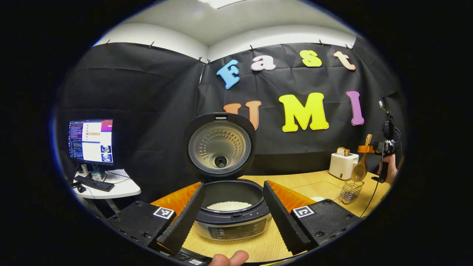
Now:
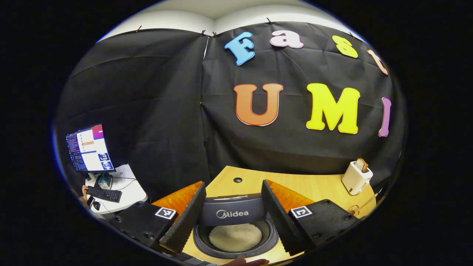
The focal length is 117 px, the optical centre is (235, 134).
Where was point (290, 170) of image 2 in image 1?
[277, 172]
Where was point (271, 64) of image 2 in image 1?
[252, 86]
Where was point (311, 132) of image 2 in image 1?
[288, 134]
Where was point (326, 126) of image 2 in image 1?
[299, 127]
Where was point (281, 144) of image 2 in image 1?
[264, 148]
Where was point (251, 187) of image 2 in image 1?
hidden
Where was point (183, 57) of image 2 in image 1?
[183, 81]
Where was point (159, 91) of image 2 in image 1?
[163, 106]
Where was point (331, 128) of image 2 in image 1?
[304, 127]
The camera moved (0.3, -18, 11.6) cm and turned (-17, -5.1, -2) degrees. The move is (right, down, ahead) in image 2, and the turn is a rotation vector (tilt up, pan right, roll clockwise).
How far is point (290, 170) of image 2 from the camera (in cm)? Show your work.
In image 1: (277, 172)
Lens distortion: too large to triangulate
Estimated depth ≈ 66.5 cm
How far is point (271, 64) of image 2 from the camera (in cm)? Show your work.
In image 1: (252, 86)
Lens distortion: too large to triangulate
Estimated depth ≈ 55.3 cm
